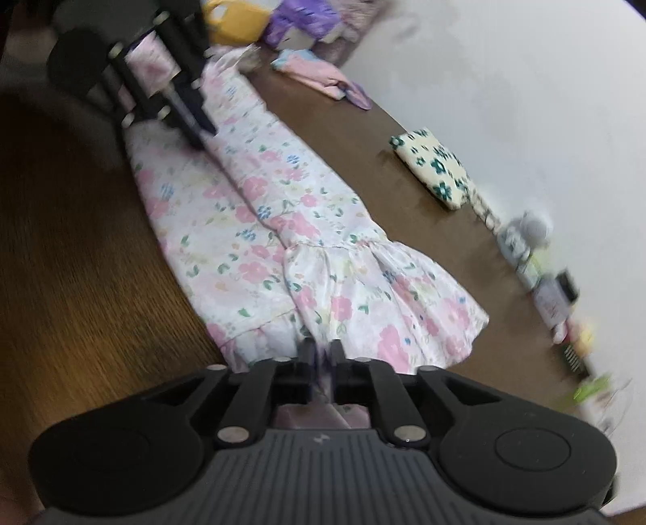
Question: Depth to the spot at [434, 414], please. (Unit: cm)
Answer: Depth: 7cm.

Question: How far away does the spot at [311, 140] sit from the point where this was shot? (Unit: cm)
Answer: About 34cm.

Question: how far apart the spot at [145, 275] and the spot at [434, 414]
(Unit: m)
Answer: That's roughly 0.16m.

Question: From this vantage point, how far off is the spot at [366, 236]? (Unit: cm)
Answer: Close to 21cm.

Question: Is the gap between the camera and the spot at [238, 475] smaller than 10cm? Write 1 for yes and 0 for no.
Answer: 1

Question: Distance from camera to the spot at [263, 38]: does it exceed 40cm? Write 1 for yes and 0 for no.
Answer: 1

